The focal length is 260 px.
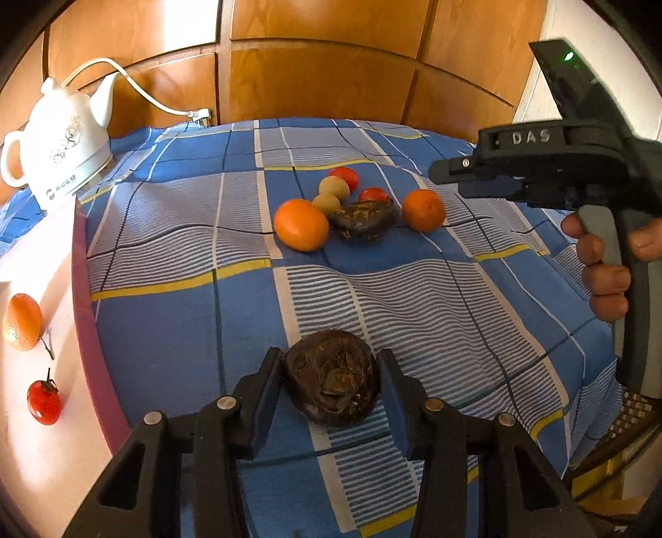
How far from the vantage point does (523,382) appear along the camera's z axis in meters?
0.125

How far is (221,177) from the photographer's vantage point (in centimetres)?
22.6

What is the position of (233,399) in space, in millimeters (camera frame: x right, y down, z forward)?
(-33, 38, 78)

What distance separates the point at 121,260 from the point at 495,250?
1.081 ft

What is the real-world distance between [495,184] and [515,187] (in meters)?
0.018

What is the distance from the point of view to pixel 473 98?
418 millimetres

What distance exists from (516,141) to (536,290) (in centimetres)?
16.4

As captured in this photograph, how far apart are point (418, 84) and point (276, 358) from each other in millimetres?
582

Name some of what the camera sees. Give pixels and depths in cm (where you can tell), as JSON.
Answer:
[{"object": "white electric kettle", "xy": [62, 140]}, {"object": "blue checked cloth", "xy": [413, 298], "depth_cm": 16.0}, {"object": "wooden wall panels", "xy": [315, 70], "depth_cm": 33.2}, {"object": "pink tray", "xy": [37, 373]}, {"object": "tomato", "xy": [44, 402]}, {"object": "dark brown wrinkled fruit", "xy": [331, 387], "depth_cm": 10.0}]

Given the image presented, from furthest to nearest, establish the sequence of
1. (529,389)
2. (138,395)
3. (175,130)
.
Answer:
1. (175,130)
2. (529,389)
3. (138,395)

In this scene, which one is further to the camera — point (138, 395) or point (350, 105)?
point (350, 105)

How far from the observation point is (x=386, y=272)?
0.173m

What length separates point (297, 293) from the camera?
0.140 m

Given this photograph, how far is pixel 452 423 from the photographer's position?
6.6cm

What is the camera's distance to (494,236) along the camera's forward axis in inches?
8.61

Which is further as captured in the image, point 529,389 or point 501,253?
point 501,253

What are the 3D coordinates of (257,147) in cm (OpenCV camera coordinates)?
(-9.2, -18.1, 28.1)

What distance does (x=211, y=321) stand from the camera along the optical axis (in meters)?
0.130
